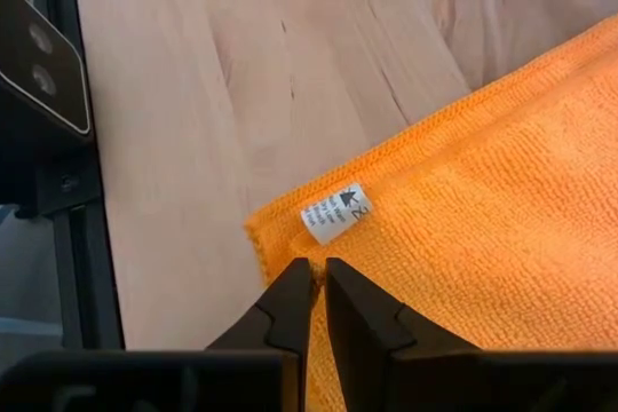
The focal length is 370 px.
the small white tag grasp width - 1.1 centimetres.
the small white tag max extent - 2.1 centimetres.
